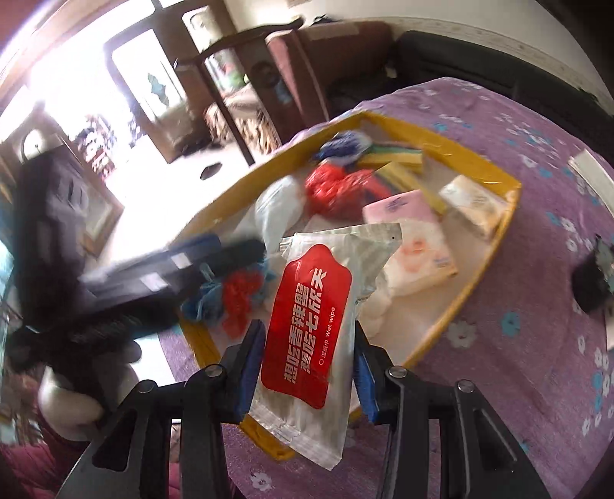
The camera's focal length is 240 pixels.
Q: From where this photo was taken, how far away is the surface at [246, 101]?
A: Looks like 1.340 metres.
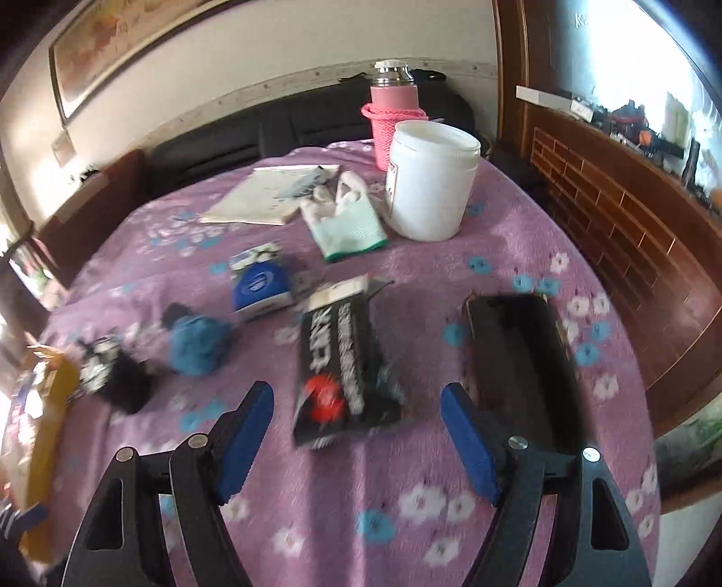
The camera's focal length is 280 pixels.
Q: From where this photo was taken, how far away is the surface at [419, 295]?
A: Looks like 0.224 metres.
